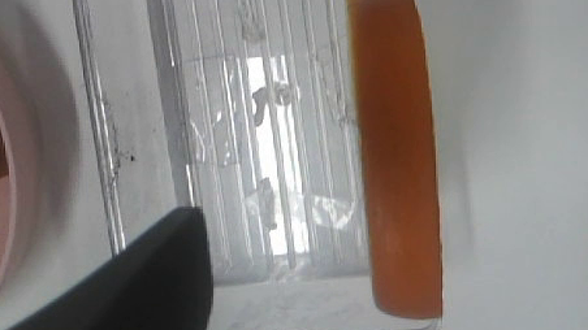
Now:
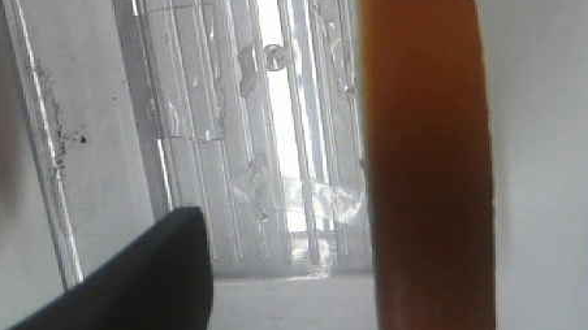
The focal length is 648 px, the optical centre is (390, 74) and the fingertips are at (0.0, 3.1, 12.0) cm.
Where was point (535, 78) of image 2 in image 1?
[486, 108]
